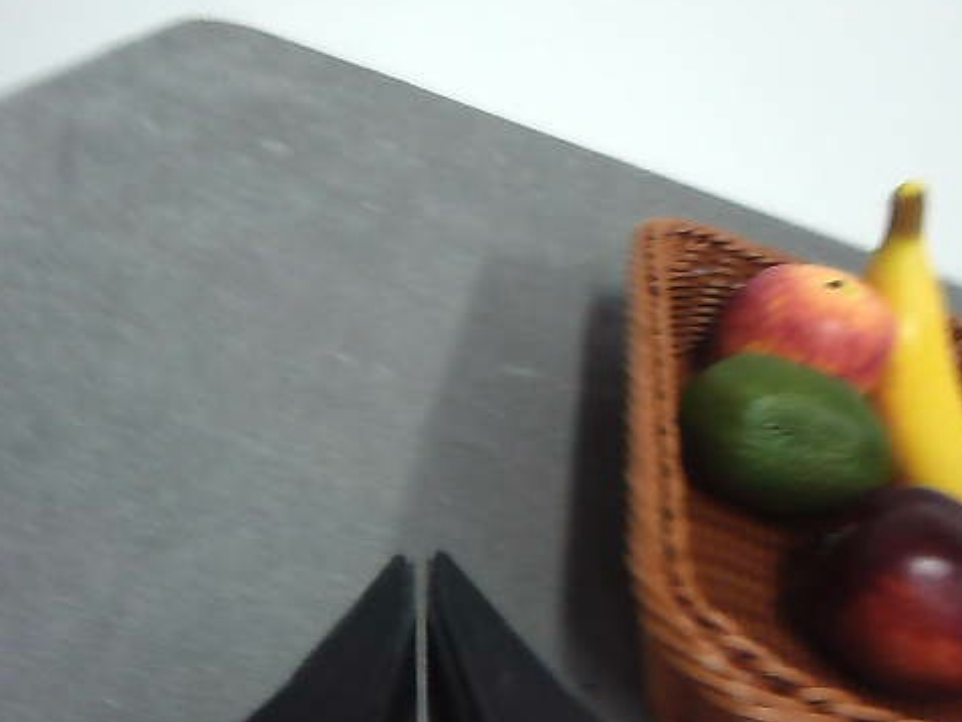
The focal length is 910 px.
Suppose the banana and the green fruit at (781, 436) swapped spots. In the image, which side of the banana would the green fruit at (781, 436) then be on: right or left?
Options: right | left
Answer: right
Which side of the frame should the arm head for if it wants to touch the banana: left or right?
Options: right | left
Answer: right
